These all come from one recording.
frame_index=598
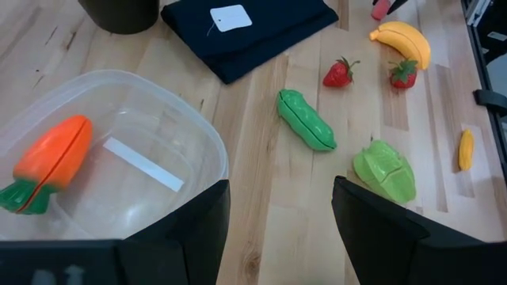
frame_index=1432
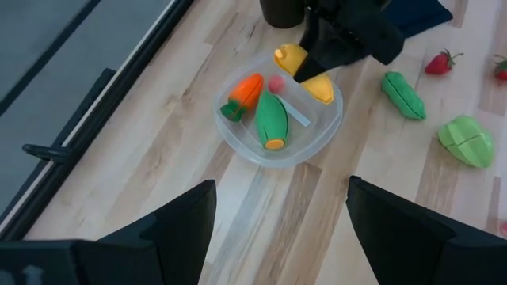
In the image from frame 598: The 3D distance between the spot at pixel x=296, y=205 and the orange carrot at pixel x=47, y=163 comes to 8.9 inches.
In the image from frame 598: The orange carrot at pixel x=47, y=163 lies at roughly 8.0 inches from the camera.
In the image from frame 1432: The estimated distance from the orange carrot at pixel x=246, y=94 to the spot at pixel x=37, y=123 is 62.4 inches.
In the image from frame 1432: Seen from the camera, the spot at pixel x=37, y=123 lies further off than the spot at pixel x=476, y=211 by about 42.1 inches.
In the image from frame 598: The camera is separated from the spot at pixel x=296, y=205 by 10.8 inches.
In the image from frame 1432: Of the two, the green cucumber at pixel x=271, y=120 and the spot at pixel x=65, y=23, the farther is the spot at pixel x=65, y=23.
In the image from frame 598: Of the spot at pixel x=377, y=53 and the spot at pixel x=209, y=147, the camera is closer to the spot at pixel x=209, y=147.
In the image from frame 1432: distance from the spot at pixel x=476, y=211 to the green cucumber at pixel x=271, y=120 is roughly 12.1 inches
